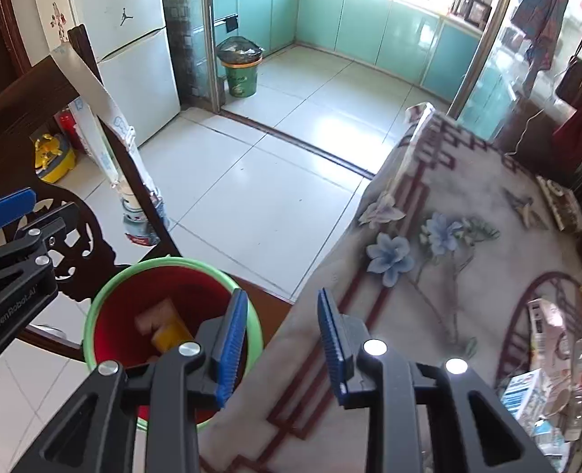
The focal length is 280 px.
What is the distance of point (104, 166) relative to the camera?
42.4 centimetres

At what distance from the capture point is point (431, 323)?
0.26m

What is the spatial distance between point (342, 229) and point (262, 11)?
177.7cm

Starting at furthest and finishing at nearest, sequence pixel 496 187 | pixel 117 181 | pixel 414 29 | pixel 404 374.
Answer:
pixel 414 29 > pixel 117 181 > pixel 496 187 > pixel 404 374

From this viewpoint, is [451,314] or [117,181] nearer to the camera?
[451,314]

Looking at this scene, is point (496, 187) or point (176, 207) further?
point (176, 207)

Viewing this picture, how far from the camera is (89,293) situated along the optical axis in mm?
411

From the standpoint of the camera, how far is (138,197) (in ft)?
1.45

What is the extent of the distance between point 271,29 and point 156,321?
2.35m

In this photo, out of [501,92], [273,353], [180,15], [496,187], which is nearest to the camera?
[273,353]

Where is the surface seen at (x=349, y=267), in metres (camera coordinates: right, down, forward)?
(0.063, 0.033, 0.291)

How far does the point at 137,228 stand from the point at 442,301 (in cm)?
56.3

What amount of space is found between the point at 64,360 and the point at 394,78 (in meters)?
2.94

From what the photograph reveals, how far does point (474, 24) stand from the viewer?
54.24 inches

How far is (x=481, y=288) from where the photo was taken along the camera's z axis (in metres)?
0.29

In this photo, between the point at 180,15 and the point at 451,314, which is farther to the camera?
the point at 180,15

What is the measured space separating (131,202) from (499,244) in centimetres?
65.4

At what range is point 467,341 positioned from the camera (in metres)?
0.25

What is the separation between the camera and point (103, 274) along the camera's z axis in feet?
1.42

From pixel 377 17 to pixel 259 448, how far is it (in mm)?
2567

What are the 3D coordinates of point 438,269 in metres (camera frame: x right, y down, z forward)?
(0.176, 0.040, 0.296)

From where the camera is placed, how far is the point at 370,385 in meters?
0.07

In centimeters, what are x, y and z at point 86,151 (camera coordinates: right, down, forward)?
(-123.4, -50.0, 127.3)
